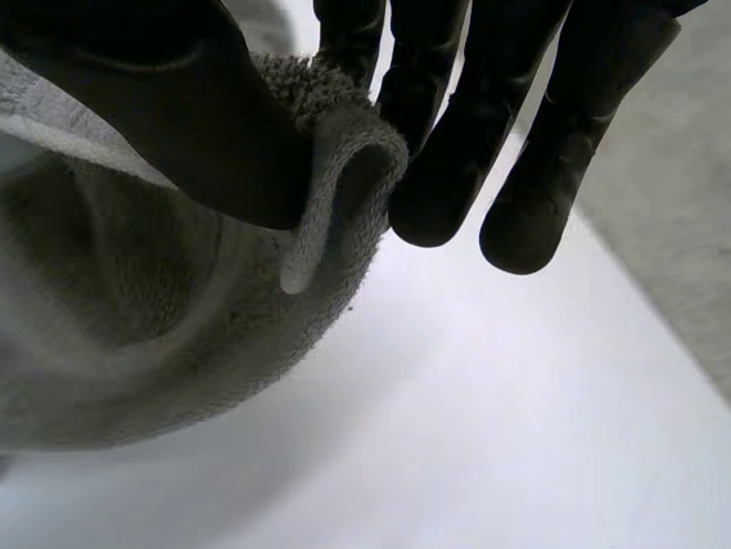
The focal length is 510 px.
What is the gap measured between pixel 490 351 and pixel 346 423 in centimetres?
16.1

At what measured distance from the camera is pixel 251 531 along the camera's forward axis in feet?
0.80

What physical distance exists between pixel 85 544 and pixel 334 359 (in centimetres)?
15.9

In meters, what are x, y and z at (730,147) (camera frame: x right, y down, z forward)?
(0.420, -0.146, 0.583)

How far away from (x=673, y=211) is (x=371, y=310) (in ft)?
1.59

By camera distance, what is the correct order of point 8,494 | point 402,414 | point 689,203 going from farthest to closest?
point 689,203
point 402,414
point 8,494

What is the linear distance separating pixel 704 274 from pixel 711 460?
0.23 metres

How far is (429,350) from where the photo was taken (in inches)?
14.70

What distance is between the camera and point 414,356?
1.182 feet

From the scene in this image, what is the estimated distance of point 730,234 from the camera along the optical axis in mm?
605

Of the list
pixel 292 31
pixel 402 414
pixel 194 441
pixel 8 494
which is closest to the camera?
pixel 8 494

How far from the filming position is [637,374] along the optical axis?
544 millimetres

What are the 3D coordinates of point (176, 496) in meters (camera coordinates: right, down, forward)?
(-0.088, 0.104, 0.234)

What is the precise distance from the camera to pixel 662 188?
638 millimetres

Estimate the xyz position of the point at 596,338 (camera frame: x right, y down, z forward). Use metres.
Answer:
(0.243, 0.068, 0.534)

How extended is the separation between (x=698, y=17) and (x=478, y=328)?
1.516 feet

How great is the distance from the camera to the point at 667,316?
2.209ft

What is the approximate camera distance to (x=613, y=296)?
2.019ft

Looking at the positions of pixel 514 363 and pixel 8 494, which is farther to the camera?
pixel 514 363

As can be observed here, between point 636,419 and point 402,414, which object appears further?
point 636,419

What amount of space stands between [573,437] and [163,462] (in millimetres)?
325

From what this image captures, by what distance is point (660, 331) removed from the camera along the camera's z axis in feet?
2.12

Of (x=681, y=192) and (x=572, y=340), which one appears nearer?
(x=572, y=340)
